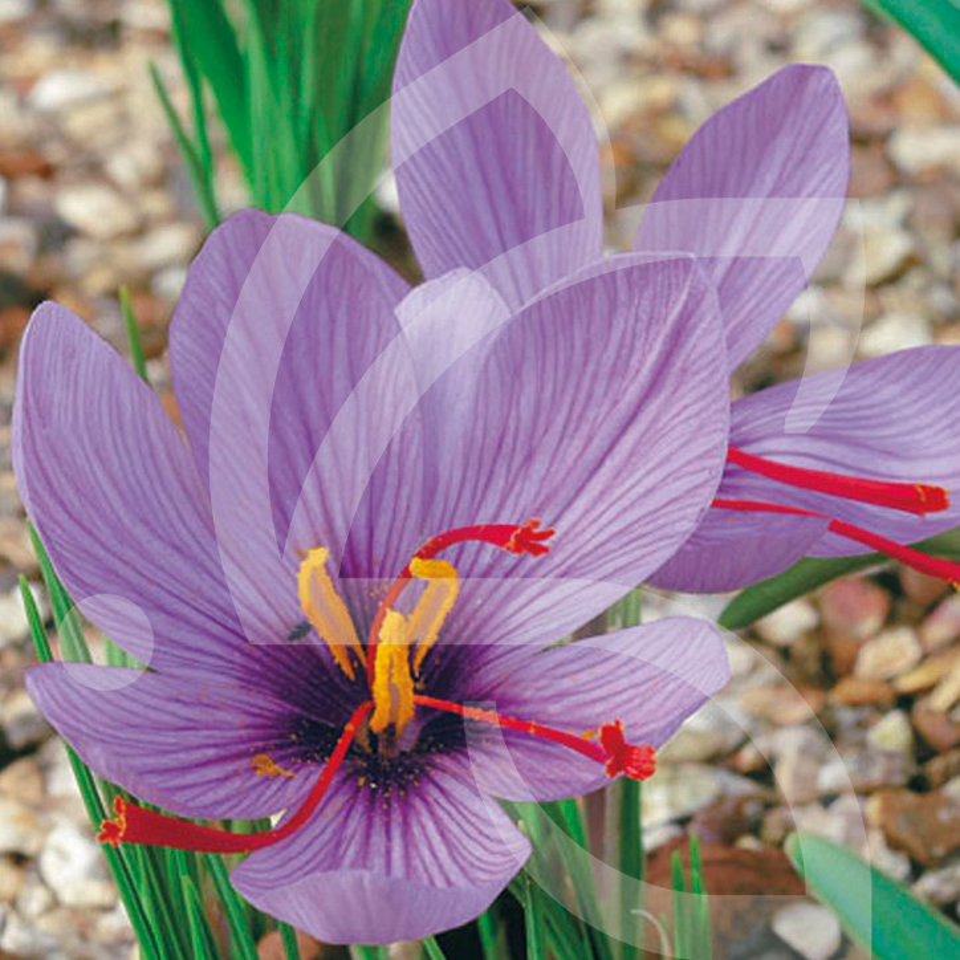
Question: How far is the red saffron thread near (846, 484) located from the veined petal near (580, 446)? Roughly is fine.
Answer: I get 1 inch.

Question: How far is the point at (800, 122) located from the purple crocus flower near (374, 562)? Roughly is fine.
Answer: I get 2 inches.

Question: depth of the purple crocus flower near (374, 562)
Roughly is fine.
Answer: That's 9 inches.

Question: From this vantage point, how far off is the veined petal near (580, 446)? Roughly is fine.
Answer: It's 9 inches away.

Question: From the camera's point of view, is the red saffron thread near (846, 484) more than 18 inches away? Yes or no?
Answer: No

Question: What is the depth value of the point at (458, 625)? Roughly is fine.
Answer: Somewhere near 9 inches.

